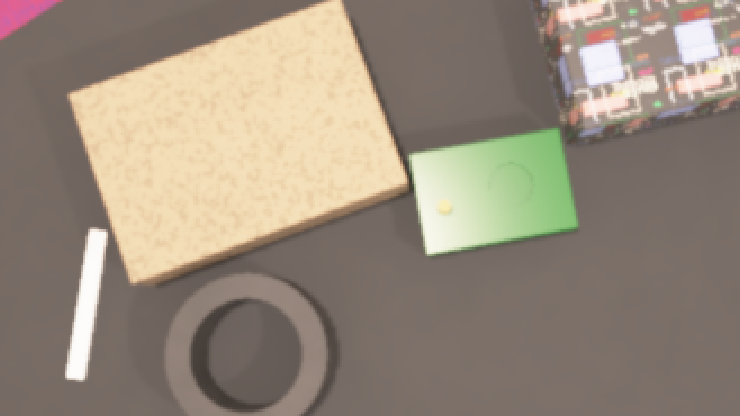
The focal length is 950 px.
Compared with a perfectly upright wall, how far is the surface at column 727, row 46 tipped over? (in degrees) roughly 90 deg
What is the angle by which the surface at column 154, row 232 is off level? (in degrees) roughly 0 deg
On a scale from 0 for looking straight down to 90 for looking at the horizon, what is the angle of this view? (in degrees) roughly 6 deg
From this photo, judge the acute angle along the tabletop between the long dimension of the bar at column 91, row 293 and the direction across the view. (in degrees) roughly 83 deg
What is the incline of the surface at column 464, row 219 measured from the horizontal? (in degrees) roughly 0 deg
